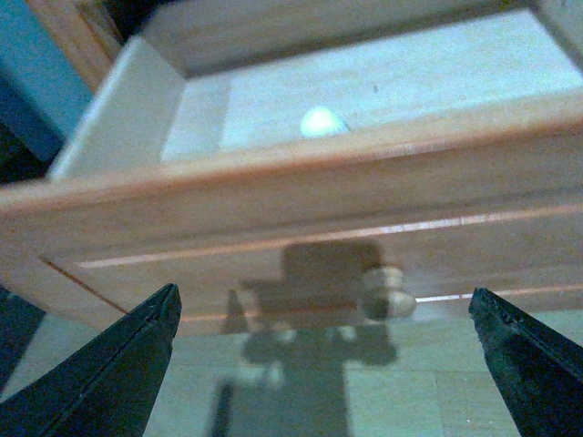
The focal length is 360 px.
Compute the depth of the wooden knob at pixel (387, 293) in camera coordinates.
a: 0.04 metres
b: 0.15 metres
c: 0.30 metres
d: 0.08 metres
-> b: 0.15 metres
Tell me the distance between the point at (343, 340) and the wooden knob at pixel (387, 293).
a: 0.76 metres
b: 0.17 metres
c: 0.36 metres
d: 0.08 metres
-> c: 0.36 metres
How far from the camera would you say the point at (546, 159) is?
a: 0.07 metres
b: 0.03 metres
c: 0.11 metres
d: 0.04 metres
-> c: 0.11 metres
Which object lies further away from the lens, the point at (536, 188) or the point at (102, 123)?
a: the point at (102, 123)
b: the point at (536, 188)
-> a: the point at (102, 123)
How far back from the lens is the point at (340, 314)?
a: 0.29 metres
b: 0.59 metres
c: 0.41 metres
d: 0.20 metres
-> d: 0.20 metres
